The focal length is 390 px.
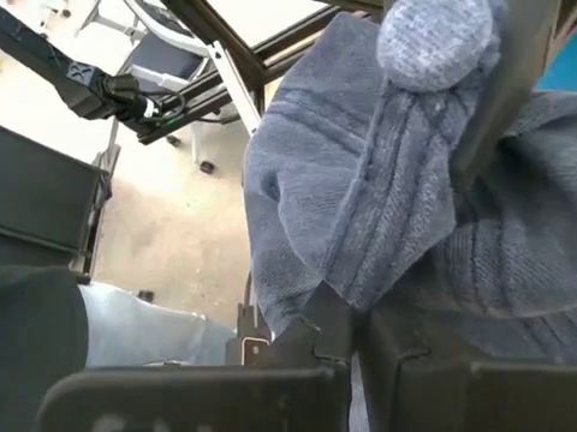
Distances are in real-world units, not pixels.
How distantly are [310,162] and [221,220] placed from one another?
172.8 cm

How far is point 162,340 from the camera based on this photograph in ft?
3.050

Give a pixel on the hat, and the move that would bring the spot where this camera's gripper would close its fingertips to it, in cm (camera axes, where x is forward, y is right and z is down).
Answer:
(414, 228), offset (-2.1, 1.1, -1.7)

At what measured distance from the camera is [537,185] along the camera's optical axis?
9.5 cm

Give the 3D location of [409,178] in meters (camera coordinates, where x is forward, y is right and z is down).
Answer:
(0.086, 0.027, -0.009)

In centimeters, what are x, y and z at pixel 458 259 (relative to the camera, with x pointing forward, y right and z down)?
(10.0, 4.5, 1.1)

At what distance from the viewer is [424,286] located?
10.6 centimetres

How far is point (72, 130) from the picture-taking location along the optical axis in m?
3.076

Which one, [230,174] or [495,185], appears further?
[230,174]

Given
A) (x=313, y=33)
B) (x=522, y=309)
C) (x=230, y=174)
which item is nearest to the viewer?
(x=522, y=309)

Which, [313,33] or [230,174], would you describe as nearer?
[313,33]

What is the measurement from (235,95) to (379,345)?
567 millimetres

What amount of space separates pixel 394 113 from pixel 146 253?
2.098 metres

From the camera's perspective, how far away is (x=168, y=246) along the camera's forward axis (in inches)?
76.91

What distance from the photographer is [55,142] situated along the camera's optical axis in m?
3.156

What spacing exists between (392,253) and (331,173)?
0.026m

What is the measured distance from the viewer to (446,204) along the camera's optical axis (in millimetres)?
87

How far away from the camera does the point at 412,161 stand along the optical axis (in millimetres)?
86
